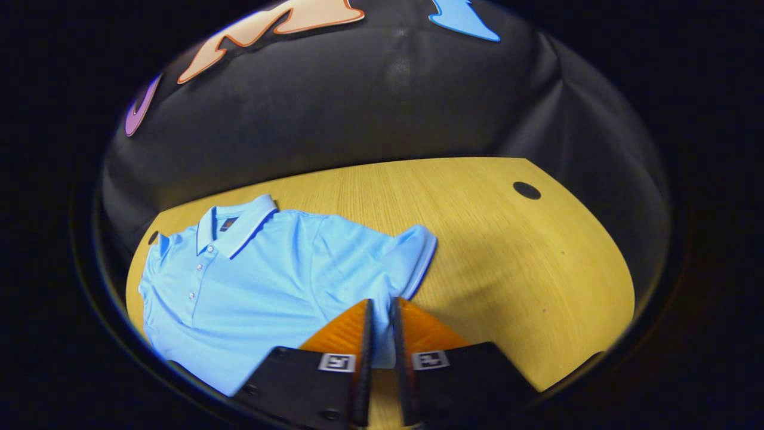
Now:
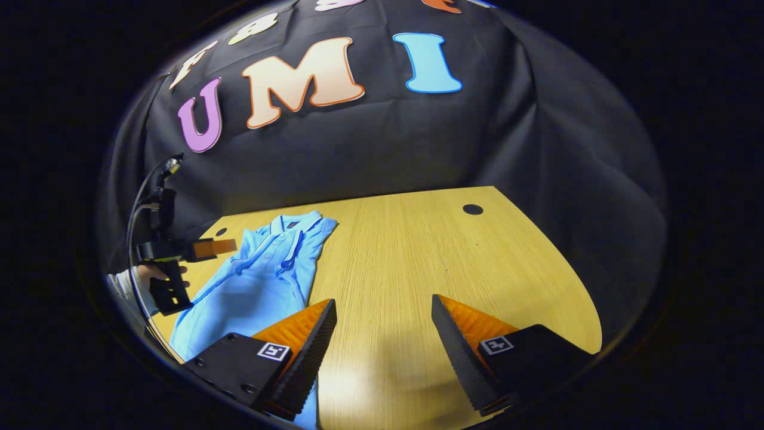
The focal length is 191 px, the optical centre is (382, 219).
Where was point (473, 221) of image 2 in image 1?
[538, 210]
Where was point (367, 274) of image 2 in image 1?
hidden
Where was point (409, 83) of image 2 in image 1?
[433, 17]
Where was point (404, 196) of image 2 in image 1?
[416, 165]
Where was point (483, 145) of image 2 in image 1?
[516, 107]
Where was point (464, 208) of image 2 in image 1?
[515, 187]
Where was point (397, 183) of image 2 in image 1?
[403, 144]
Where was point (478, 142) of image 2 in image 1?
[512, 102]
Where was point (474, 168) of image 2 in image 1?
[503, 134]
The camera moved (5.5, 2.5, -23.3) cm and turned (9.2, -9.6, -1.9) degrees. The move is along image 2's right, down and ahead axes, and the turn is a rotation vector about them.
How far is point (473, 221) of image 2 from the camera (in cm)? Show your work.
In image 1: (538, 210)
Lens distortion: too large to triangulate
Estimated depth: about 40.7 cm
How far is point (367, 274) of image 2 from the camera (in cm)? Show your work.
In image 1: hidden, so can't triangulate
Estimated depth: about 32.3 cm
